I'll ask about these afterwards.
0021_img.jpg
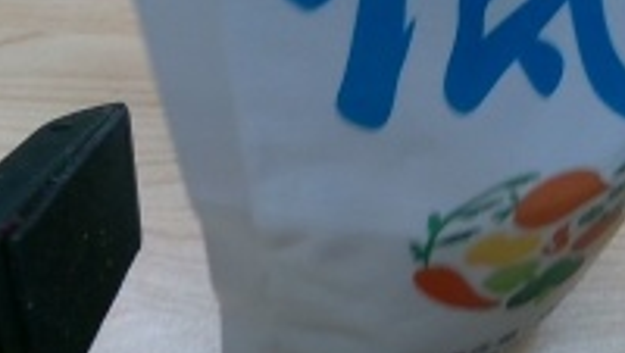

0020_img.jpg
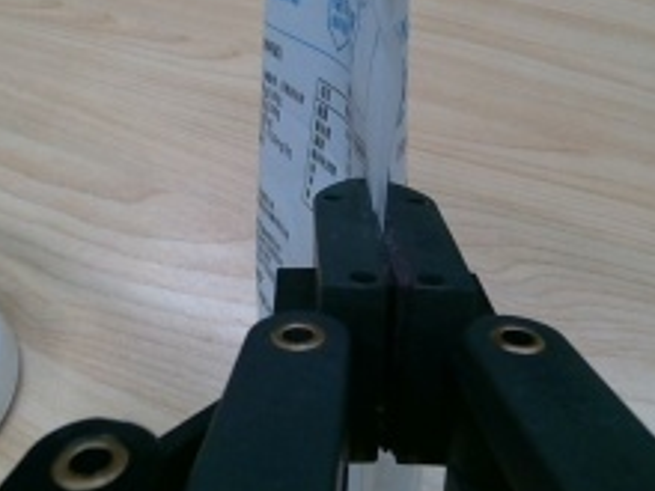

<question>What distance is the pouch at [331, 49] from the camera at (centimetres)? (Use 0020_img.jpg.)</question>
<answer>about 12.5 cm</answer>
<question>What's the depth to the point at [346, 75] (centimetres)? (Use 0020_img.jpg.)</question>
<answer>about 12.5 cm</answer>
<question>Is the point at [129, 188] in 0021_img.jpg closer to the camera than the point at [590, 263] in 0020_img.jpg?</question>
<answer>yes</answer>
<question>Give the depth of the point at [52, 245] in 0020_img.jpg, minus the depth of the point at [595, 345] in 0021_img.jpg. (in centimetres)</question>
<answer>10.4 cm</answer>
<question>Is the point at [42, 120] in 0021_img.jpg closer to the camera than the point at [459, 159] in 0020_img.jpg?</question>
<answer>yes</answer>
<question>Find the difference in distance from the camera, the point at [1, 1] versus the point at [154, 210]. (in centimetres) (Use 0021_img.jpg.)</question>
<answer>about 5.5 cm</answer>
